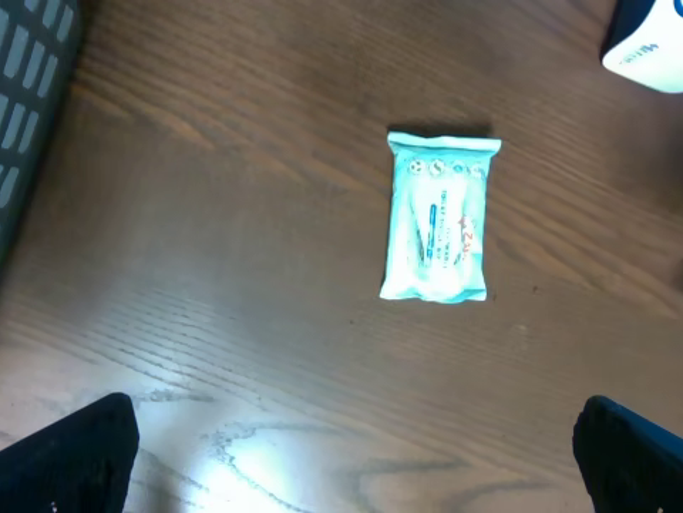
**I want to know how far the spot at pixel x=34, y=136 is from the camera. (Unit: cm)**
The camera is 30.8 centimeters from the spot at pixel x=34, y=136.

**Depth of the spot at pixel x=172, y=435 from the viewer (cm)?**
36.2 centimeters or so.

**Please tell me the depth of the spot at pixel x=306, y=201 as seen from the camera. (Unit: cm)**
Somewhere near 36.5 centimeters.

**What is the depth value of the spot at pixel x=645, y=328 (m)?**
It's 0.423 meters away.

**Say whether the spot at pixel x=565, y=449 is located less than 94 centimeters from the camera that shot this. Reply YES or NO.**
YES.

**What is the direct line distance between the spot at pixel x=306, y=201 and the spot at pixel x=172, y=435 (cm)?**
Somewhere around 21.0 centimeters.

